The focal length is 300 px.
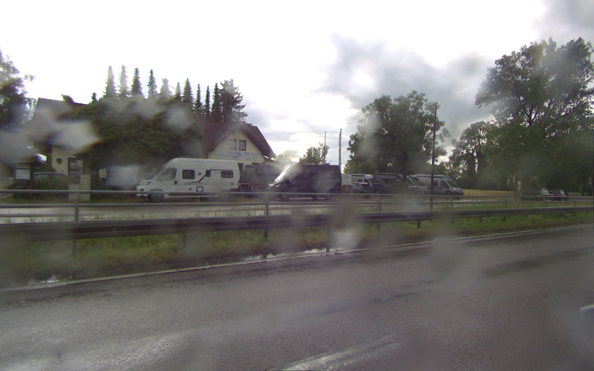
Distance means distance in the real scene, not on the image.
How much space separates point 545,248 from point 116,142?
21.1 meters

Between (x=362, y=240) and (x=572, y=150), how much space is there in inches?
2614

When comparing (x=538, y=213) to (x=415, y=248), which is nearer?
(x=415, y=248)

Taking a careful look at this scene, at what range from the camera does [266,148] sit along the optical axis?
3589cm

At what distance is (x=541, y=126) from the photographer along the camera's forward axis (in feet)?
157

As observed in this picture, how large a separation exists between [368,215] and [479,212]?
241 inches

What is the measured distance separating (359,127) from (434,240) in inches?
916

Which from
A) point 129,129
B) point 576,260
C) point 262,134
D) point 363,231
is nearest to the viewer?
point 576,260

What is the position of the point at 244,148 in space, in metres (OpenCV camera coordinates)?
(-6.09, -4.24, 34.07)

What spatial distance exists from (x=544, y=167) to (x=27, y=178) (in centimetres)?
7009

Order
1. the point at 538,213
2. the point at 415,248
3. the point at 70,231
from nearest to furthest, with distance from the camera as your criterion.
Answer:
1. the point at 70,231
2. the point at 415,248
3. the point at 538,213

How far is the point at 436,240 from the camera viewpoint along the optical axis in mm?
8557

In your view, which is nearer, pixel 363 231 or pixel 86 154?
pixel 363 231

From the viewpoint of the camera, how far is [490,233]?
10.3 meters

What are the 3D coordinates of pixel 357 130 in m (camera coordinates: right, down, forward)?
(6.03, -5.67, 31.38)

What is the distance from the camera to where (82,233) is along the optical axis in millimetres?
5573

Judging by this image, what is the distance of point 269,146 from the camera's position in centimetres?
3661

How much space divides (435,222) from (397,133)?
20965 mm

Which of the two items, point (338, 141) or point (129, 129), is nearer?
point (129, 129)

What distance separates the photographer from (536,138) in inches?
1764

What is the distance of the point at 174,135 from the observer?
20.1 metres

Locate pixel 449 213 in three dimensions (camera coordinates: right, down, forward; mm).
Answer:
(5552, 910, 11279)

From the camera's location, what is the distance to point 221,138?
3258 cm
